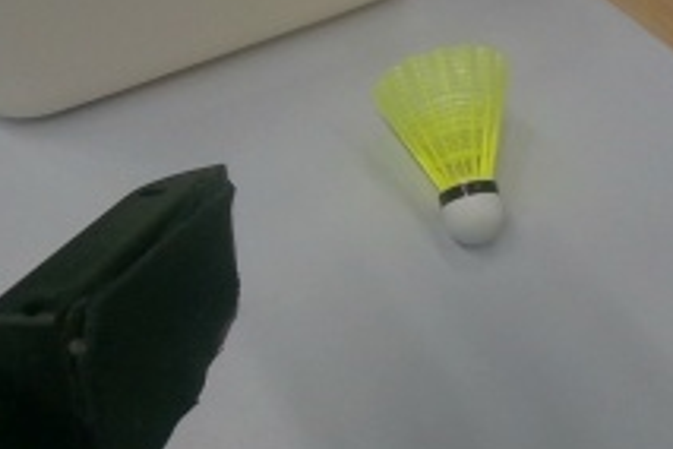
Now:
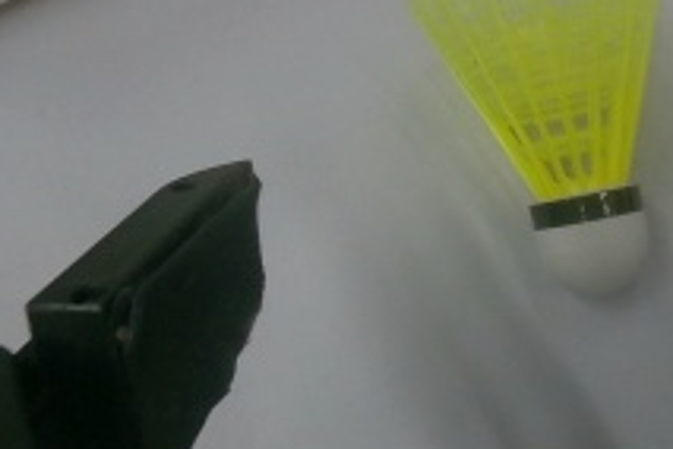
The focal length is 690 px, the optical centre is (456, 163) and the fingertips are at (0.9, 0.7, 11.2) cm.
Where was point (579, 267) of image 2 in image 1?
[464, 222]
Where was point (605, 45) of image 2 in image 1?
[478, 106]
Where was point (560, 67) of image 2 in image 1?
[455, 117]
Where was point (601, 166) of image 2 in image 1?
[477, 167]
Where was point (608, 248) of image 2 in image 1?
[480, 211]
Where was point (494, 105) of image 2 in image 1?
[419, 140]
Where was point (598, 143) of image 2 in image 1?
[475, 156]
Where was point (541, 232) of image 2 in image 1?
[444, 208]
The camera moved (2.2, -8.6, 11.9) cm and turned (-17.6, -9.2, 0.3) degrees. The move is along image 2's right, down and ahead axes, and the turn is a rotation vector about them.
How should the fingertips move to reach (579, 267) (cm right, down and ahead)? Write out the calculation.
Match in image 1: (464, 222)
Lens distortion: small
Corrected for the turn = (464, 222) rotated by (17.6, 9.2, -0.3) degrees = (578, 6)
Parallax in y = 6 - 267 = -261 px
Pixels from centre = 6 - 163 = -157 px
Depth = (focal length * move down - pixels from centre * move ahead) / parallax = (690 * (-8.6) - (-157) * 11.9) / (-261) = (-5934 - (-1868.3)) / (-261) = -4065.7 / (-261) = 15.6 cm
Right of the camera = (x - centre x) * depth / focal length = (579 - 456) * 15.6 / 690 = 2.8 cm
Down from the camera = (y - centre y) * depth / focal length = (267 - 163) * 15.6 / 690 = 2.4 cm
From the fingertips = (right, down, depth) - fingertips = (2.8, 2.4, 15.6) - (0.9, 0.7, 11.2) = (1.9, 1.7, 4.4) cm
If I closed now, would that point be between the fingertips? no
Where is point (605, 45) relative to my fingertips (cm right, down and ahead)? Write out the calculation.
Match in image 1: (478, 106)
Lens distortion: small
Corrected for the turn = (478, 106) rotated by (17.6, 9.2, -0.3) degrees = (597, -125)
Parallax in y = -125 - 45 = -170 px
Pixels from centre = -125 - 163 = -288 px
Depth = (focal length * move down - pixels from centre * move ahead) / parallax = (690 * (-8.6) - (-288) * 11.9) / (-170) = (-5934 - (-3427.2)) / (-170) = -2506.8 / (-170) = 14.7 cm
Right of the camera = (x - centre x) * depth / focal length = (605 - 456) * 14.7 / 690 = 3.2 cm
Down from the camera = (y - centre y) * depth / focal length = (45 - 163) * 14.7 / 690 = -2.5 cm
From the fingertips = (right, down, depth) - fingertips = (3.2, -2.5, 14.7) - (0.9, 0.7, 11.2) = (2.3, -3.2, 3.5) cm
If I closed now, would that point be between the fingertips? no
